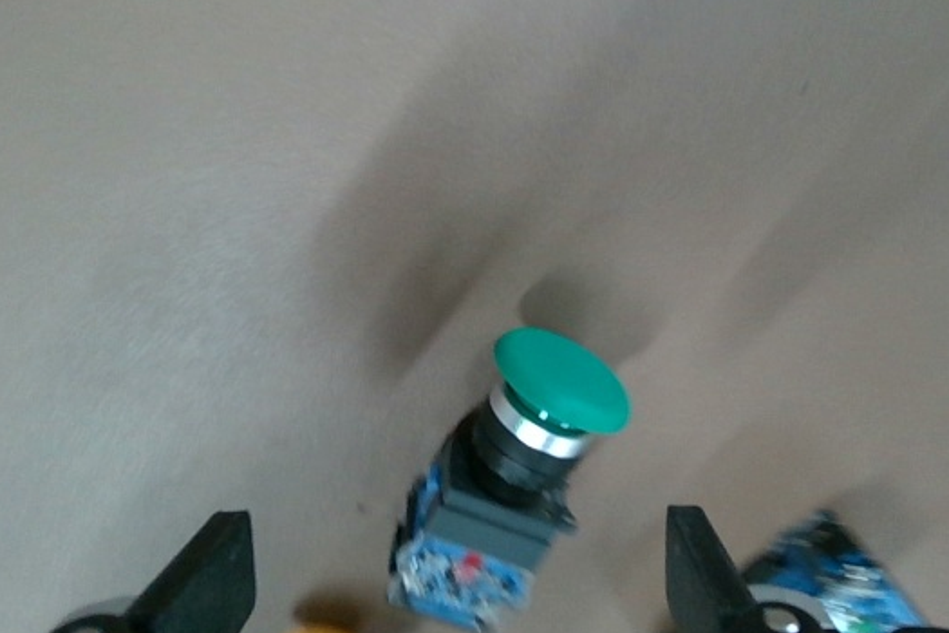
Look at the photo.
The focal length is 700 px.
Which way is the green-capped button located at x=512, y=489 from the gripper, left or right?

Right

